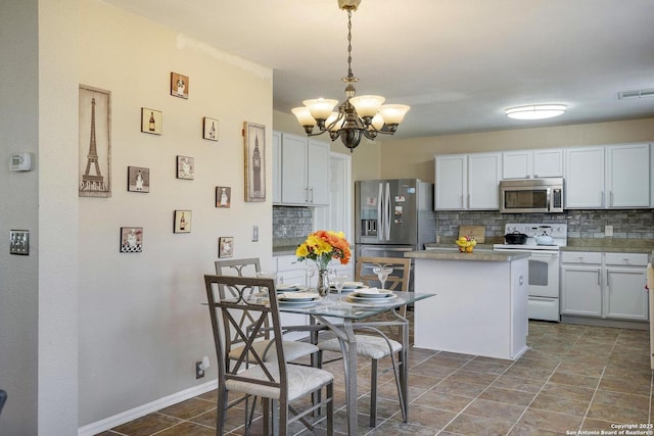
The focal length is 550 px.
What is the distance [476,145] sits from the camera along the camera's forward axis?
7.29 metres

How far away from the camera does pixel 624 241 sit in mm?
6402

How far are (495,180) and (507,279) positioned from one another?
2.64 m

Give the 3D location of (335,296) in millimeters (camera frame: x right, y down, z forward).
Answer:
(49, 442, 3070)

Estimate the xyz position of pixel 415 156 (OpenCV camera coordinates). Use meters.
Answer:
(1.26, -0.87, 7.77)

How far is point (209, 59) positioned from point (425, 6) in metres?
1.51

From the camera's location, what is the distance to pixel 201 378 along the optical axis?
370 cm

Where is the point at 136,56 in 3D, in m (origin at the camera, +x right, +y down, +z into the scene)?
(-1.12, -0.95, 3.21)

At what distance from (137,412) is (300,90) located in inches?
120

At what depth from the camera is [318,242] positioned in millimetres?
2947

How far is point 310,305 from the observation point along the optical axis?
2.72 metres

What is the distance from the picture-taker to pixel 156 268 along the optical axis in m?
3.35

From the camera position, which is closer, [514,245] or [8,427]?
[8,427]

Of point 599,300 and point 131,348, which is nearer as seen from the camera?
point 131,348

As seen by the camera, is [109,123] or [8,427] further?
[109,123]

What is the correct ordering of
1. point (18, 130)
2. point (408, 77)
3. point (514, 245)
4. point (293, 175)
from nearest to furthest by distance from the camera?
point (18, 130)
point (408, 77)
point (293, 175)
point (514, 245)

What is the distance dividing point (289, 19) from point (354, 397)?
86.0 inches

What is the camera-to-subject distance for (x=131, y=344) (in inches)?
126

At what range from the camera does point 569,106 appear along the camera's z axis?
5602 mm

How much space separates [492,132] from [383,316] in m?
2.94

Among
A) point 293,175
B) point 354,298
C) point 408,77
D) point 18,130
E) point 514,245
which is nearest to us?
point 18,130

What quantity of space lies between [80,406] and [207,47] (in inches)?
93.2

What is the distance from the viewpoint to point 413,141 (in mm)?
7770
